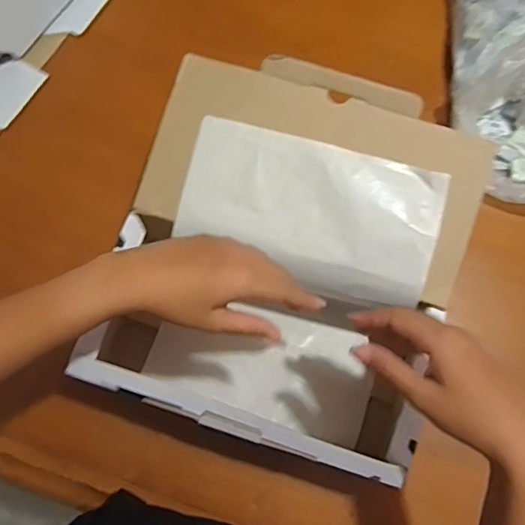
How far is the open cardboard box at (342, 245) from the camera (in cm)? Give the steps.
Edge pixels: (351, 76), (231, 435)
Real size ≈ 33.7 cm
Apparent size = √((351 - 231)² + (435 - 76)²) = 379 px
Focal length ≈ 520 px
Distance = focal length × real size / apparent size = 520 × 33.7 / 379 = 46.2 cm
